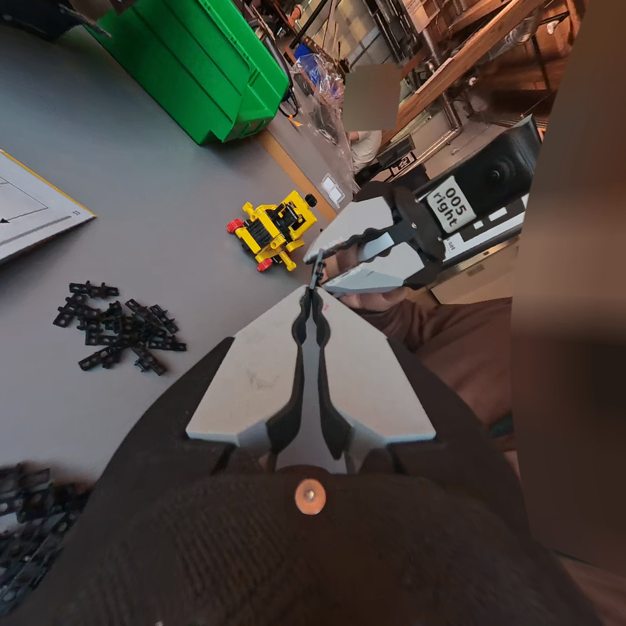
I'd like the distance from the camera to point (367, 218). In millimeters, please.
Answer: Roughly 182 mm
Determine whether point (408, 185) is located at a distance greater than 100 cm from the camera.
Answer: Yes
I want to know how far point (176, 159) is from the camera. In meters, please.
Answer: Roughly 0.263 m
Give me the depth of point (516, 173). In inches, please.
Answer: Roughly 7.0 in
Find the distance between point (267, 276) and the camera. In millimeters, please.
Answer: Roughly 282 mm
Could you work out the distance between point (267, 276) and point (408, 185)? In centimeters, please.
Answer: Roughly 177.7 cm
